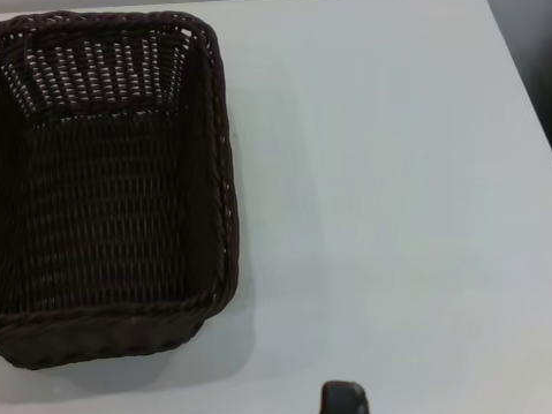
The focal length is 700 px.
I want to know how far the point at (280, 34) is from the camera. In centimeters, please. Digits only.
72.1

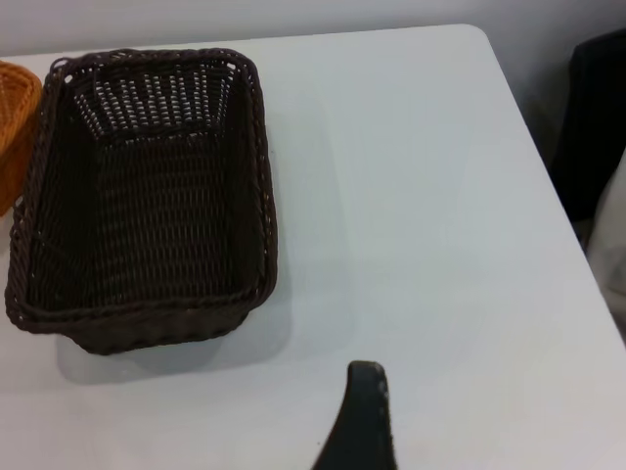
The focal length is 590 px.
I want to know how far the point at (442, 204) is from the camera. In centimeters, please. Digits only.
59.0

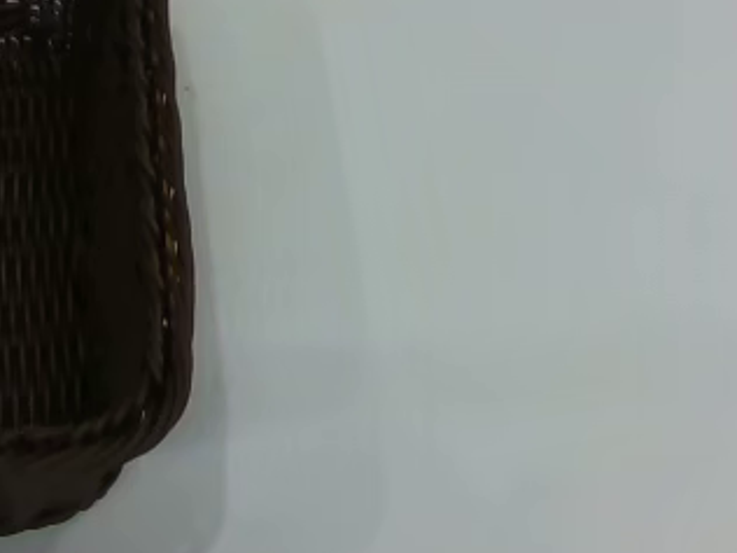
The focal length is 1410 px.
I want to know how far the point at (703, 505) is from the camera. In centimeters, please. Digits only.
52.3

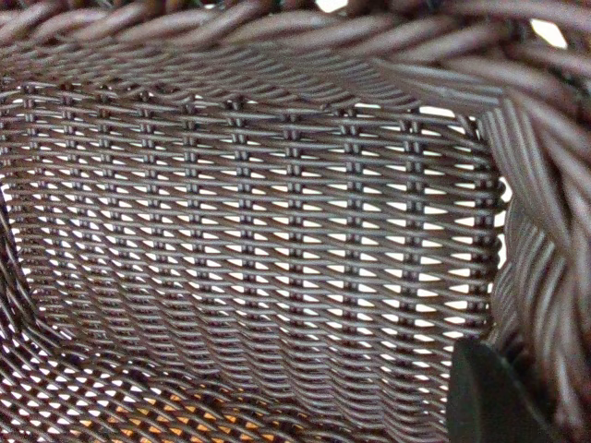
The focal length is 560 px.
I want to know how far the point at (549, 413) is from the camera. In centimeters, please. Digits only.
9.6

